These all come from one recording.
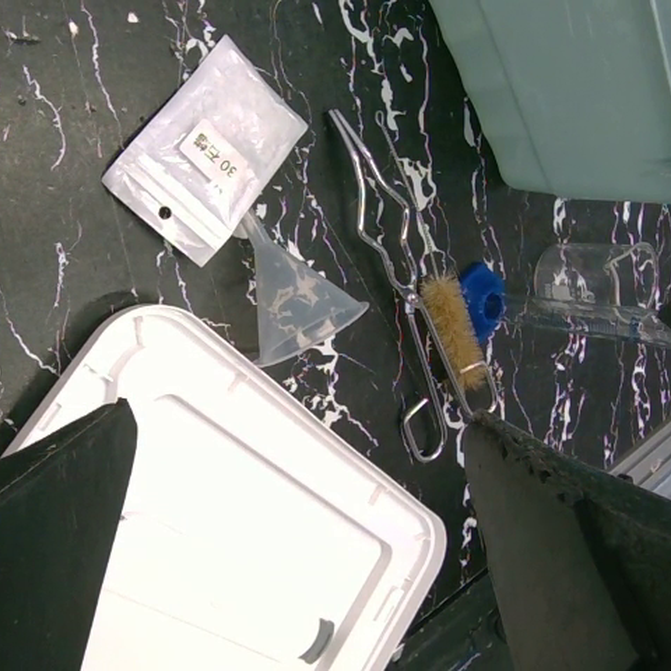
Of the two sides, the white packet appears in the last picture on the left.
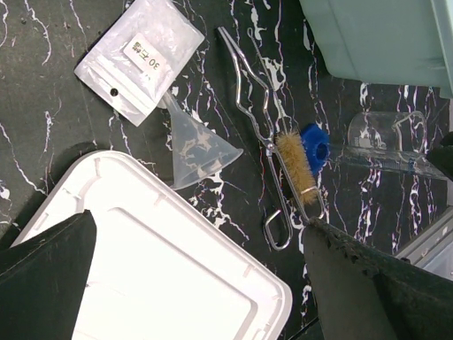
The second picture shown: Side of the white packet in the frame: left.
